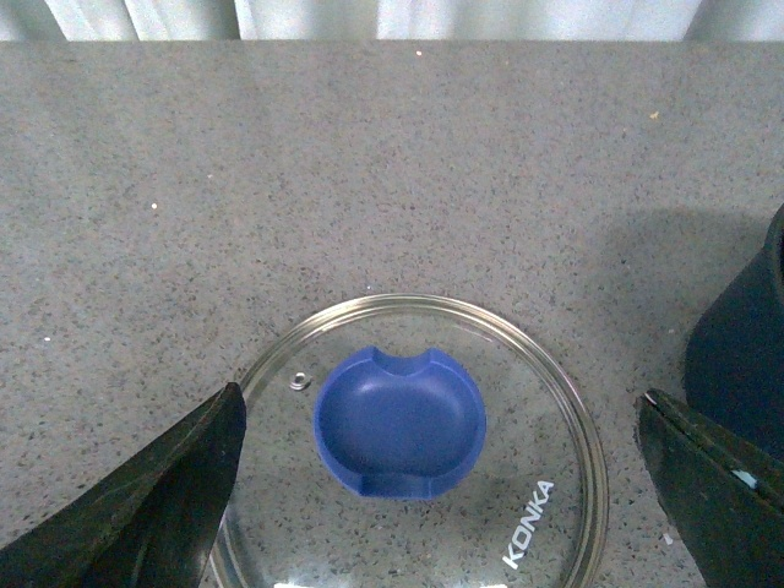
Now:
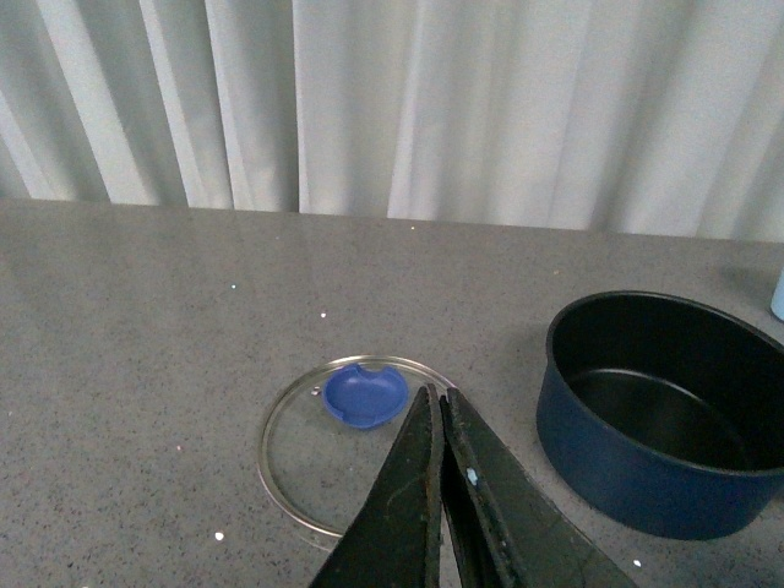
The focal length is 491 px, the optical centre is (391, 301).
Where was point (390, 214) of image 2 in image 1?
[381, 34]
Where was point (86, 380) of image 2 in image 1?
out of view
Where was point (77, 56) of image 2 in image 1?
out of view
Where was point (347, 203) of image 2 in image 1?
[313, 20]
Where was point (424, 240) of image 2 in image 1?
[439, 73]
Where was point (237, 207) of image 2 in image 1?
[142, 37]
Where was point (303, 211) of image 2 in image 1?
[245, 36]
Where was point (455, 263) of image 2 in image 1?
[493, 110]
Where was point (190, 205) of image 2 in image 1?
[68, 37]
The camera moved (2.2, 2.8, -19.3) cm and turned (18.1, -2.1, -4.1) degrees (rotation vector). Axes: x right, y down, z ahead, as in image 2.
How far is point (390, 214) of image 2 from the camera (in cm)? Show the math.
Same point in image 1: (381, 34)
Lens distortion: small
With the camera's turn undone = (381, 34) rotated by (-18.1, 2.1, 4.1) degrees = (411, 211)
Parallax in x = 411 - 390 = 21 px
Pixels from centre = 411 - 391 = 20 px
Depth = (focal length * move right - pixels from centre * move ahead) / parallax = (491 * 2.2 - 20 * (-19.3)) / 21 = (1080.2 - (-386)) / 21 = 1466.2 / 21 = 69.8 cm
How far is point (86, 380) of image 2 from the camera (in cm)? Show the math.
Same point in image 1: out of view, so can't triangulate
Estimated depth: about 42.9 cm
